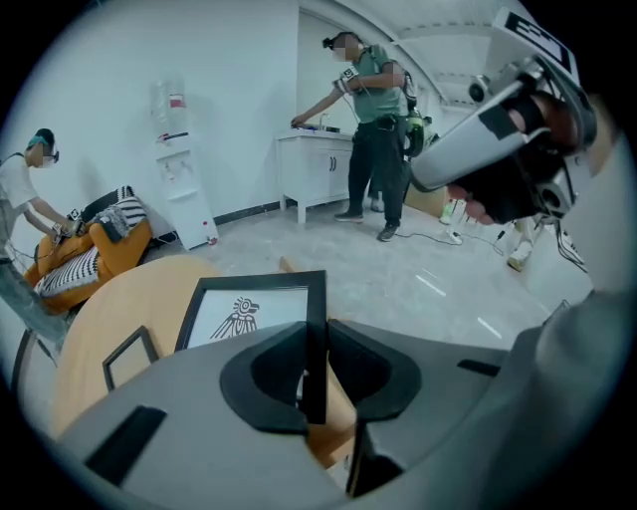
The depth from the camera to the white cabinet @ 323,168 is 1214 mm.
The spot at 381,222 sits 1473 mm from the camera.
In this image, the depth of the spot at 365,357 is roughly 66 mm.
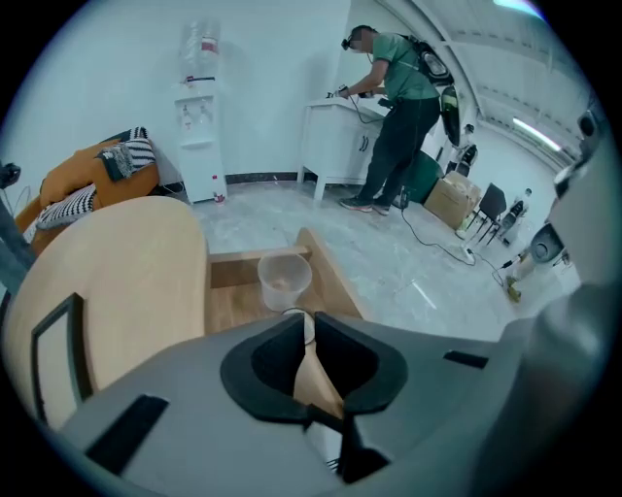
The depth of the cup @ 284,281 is 216 mm.
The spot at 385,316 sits 556 mm from the camera.
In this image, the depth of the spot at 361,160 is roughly 1119 mm.
